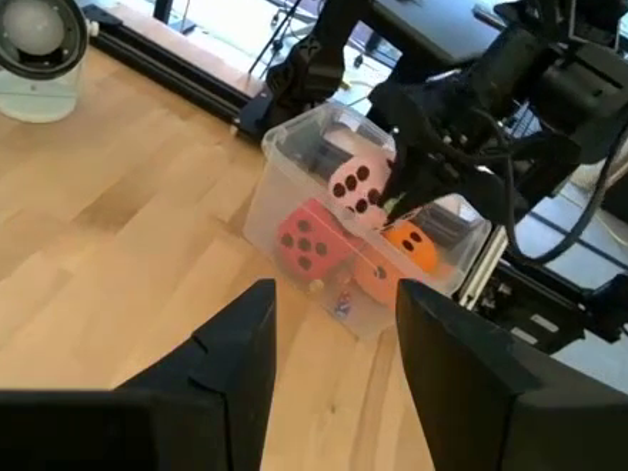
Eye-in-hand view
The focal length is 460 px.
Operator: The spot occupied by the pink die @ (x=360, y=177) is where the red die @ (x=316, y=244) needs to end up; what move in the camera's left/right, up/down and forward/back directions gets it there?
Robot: right 52 millimeters, then up 78 millimeters, then forward 6 millimeters
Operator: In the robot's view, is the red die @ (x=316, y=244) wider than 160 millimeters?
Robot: nope
